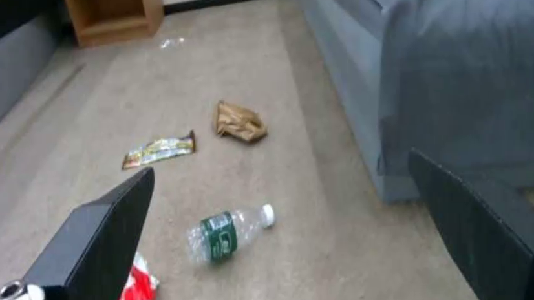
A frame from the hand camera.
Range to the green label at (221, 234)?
Depth: 57.5 centimetres.
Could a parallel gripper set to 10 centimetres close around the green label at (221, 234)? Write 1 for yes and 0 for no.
1
